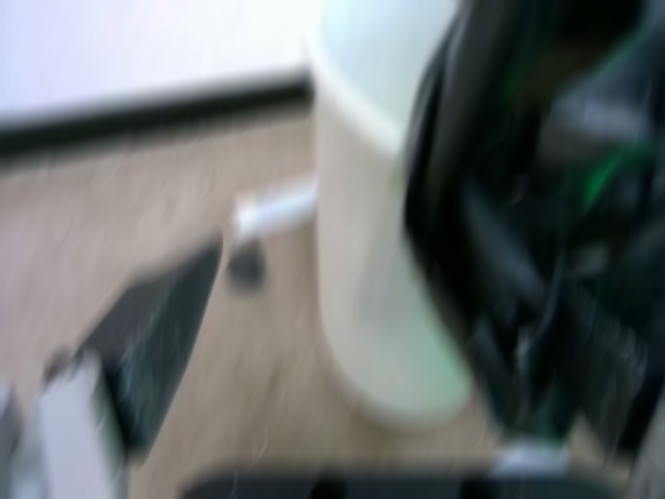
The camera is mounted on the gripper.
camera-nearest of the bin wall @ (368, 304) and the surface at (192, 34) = bin wall @ (368, 304)
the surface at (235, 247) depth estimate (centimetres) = 46.6
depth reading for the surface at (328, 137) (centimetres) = 22.9
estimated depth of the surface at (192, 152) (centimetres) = 55.5
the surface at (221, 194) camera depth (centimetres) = 51.5
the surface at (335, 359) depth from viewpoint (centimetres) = 36.9
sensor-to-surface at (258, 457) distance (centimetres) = 34.4
